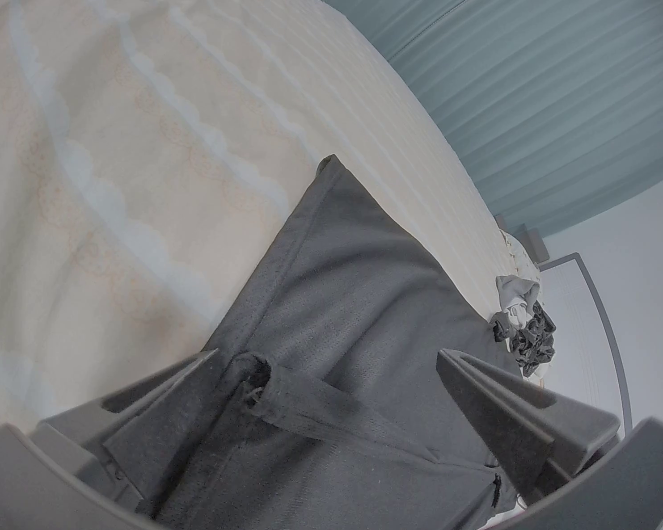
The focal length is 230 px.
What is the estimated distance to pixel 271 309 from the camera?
0.384ft

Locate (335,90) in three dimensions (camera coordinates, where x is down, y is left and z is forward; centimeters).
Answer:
(-24.9, -0.7, 28.0)

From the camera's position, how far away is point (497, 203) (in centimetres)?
149.0

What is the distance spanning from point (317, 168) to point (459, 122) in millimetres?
1546

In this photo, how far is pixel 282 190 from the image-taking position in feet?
0.503

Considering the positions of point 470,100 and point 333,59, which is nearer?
point 333,59

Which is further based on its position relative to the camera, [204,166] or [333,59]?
[333,59]

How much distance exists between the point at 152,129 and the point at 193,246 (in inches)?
2.99

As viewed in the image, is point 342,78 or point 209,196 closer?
point 209,196

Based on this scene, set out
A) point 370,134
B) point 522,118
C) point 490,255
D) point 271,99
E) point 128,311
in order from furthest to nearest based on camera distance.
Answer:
point 522,118 > point 490,255 > point 370,134 > point 271,99 > point 128,311

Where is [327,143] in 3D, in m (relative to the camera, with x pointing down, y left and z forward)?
(-0.121, 0.004, 0.214)

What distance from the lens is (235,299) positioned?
0.110 metres

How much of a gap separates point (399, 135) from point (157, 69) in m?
0.417

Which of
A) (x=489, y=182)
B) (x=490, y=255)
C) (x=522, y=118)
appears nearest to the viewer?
(x=490, y=255)

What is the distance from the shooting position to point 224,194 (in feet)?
0.400

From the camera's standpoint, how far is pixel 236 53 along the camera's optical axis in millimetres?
163

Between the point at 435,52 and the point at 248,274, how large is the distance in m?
1.644

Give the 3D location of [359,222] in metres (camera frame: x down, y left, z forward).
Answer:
(-0.035, -0.024, 0.192)

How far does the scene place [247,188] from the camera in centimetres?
13.4

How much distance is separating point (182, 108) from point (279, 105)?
3.83 inches

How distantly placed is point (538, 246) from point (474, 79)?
49.59 inches

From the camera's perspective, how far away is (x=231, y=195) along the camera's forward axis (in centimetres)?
12.5

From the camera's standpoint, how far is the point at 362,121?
0.996 ft
